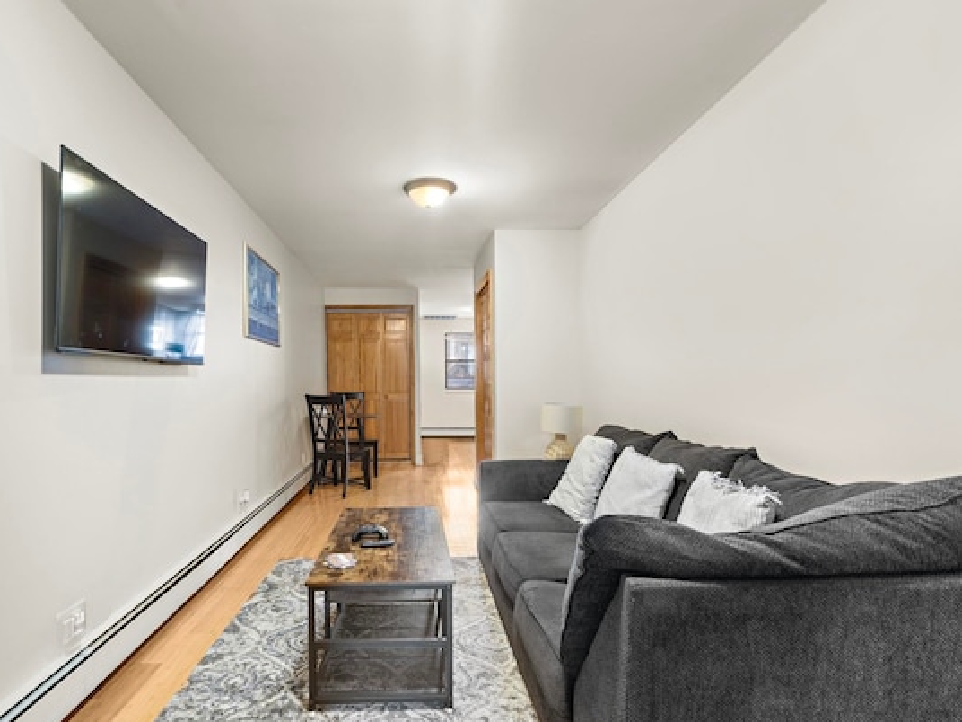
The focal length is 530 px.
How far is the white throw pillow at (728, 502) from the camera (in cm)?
163.8
